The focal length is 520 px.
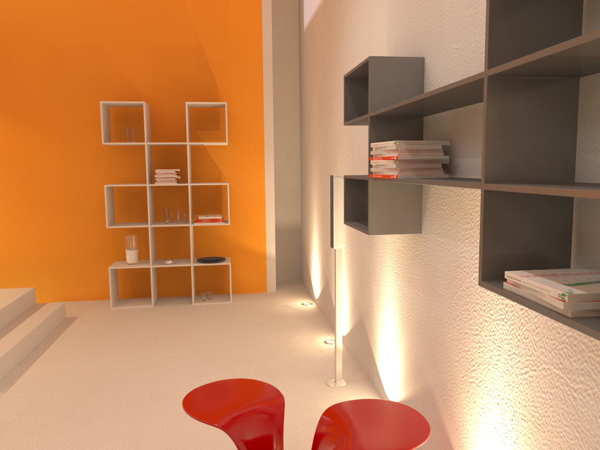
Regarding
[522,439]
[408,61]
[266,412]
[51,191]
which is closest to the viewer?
[522,439]

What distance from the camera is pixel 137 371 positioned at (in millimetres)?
3529

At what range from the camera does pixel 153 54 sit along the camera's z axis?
17.3ft

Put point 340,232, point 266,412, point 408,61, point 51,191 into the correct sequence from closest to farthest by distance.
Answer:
point 266,412 → point 408,61 → point 340,232 → point 51,191

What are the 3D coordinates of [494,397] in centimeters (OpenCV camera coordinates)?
(67, 59, 178)

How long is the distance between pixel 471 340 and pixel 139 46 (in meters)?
4.59

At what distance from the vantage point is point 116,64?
17.2 feet

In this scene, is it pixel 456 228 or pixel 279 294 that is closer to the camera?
pixel 456 228

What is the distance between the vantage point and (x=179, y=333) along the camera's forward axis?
4.32 meters

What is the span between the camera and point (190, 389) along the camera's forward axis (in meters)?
3.23

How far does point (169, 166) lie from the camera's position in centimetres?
542

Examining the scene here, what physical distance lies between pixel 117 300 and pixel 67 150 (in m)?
1.61

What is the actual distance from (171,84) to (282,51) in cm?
139

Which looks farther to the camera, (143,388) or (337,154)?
(337,154)

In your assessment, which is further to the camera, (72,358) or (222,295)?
(222,295)

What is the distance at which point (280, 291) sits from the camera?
5750 millimetres

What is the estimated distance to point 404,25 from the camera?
2541mm

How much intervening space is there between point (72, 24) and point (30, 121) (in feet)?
3.43

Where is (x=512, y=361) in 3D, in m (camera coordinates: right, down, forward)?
(0.68, 0.44, 1.66)

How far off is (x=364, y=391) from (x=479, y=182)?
6.91 feet

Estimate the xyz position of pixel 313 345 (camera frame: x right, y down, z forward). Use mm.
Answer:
(106, 929, 3990)

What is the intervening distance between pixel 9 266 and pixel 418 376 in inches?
178

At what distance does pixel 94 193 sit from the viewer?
5.34 m
